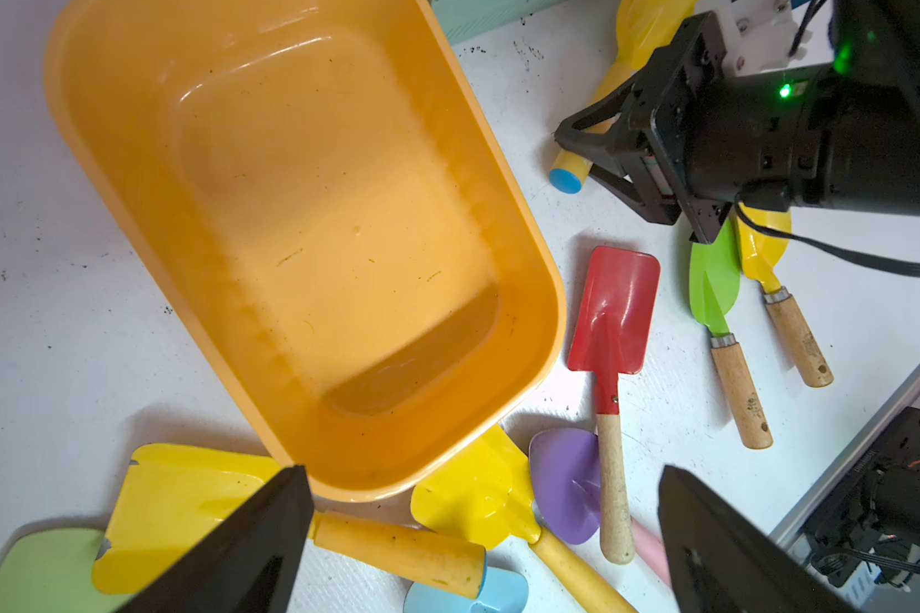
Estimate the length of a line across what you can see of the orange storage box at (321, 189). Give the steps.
Real size ≈ 16.4 cm
Opposite edges: (163, 291), (472, 94)
Apparent size = sqrt((472 - 163)^2 + (291 - 94)^2) = 366 px
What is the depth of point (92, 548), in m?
0.194
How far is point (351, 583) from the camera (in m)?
0.238
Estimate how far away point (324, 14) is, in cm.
21.9
